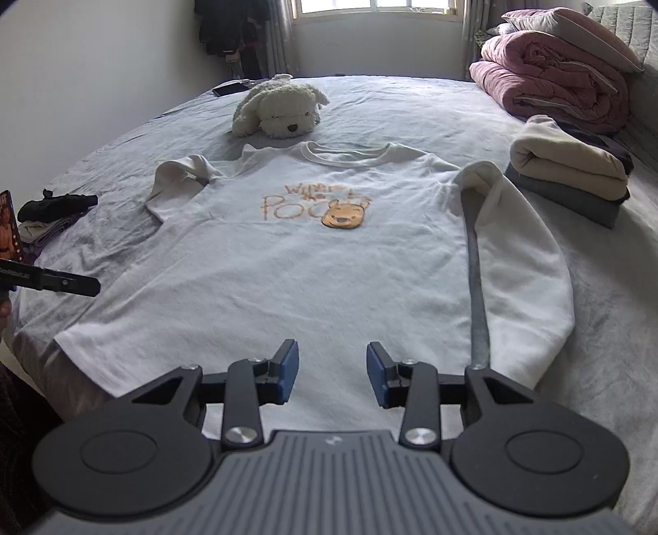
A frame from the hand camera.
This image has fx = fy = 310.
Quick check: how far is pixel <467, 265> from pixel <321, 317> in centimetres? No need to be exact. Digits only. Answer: 14
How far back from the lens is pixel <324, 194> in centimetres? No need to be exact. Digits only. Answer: 38
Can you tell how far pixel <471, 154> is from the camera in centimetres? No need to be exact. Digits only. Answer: 47
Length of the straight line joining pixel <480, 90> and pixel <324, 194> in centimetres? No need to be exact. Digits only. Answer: 115
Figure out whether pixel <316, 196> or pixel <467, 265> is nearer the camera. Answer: pixel <467, 265>
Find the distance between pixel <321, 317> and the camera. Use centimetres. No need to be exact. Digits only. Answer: 24
